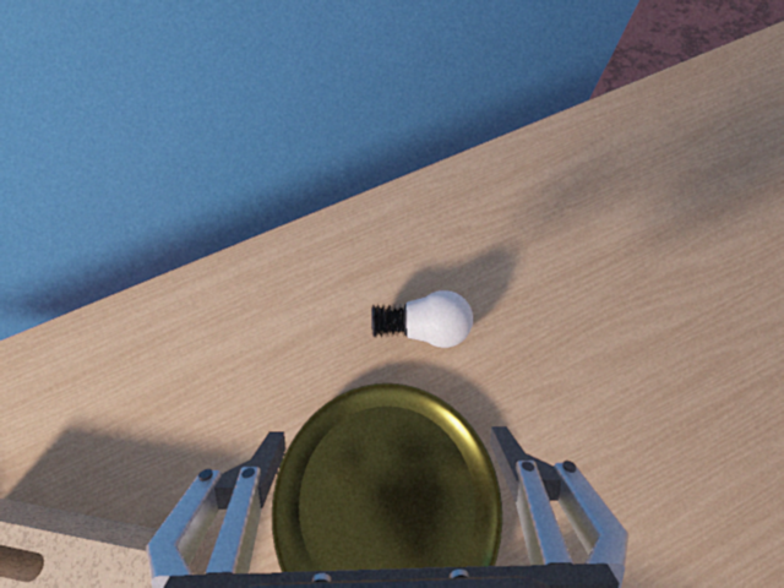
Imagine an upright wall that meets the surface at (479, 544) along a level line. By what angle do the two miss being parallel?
Roughly 63°.
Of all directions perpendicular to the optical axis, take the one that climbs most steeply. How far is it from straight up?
Roughly 66°.
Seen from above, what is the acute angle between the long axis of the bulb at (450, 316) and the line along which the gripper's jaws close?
Roughly 0°.
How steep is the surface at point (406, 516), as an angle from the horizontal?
Roughly 0°.
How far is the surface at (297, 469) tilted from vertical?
Roughly 63°.
